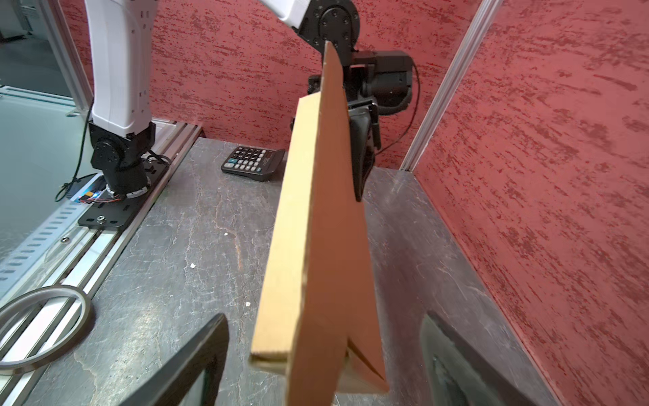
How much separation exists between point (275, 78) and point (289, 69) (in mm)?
46

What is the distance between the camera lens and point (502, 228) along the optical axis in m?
0.51

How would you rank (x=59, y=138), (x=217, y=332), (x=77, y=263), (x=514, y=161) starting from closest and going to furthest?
(x=217, y=332), (x=77, y=263), (x=514, y=161), (x=59, y=138)

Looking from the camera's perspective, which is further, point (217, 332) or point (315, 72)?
point (315, 72)

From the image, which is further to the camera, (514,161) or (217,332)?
(514,161)

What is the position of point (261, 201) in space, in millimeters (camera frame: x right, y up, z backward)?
(-139, -10, -538)

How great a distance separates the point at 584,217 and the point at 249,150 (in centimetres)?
70.6

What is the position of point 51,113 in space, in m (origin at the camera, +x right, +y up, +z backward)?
(-0.709, 0.205, -0.599)

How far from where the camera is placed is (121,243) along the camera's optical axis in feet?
1.27

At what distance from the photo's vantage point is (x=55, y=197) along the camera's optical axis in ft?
1.38

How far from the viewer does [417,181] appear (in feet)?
2.66

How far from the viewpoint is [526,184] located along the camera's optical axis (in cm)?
46.7

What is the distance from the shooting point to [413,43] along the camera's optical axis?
635 millimetres

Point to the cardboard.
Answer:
(316, 228)

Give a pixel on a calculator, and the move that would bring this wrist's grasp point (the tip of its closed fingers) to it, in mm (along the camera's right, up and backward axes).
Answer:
[253,163], offset (-174, 132, -502)

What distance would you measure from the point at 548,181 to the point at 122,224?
0.78 metres

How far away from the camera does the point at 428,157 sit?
0.79 metres

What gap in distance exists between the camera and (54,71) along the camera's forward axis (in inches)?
24.44

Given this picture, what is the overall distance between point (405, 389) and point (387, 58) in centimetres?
42.8
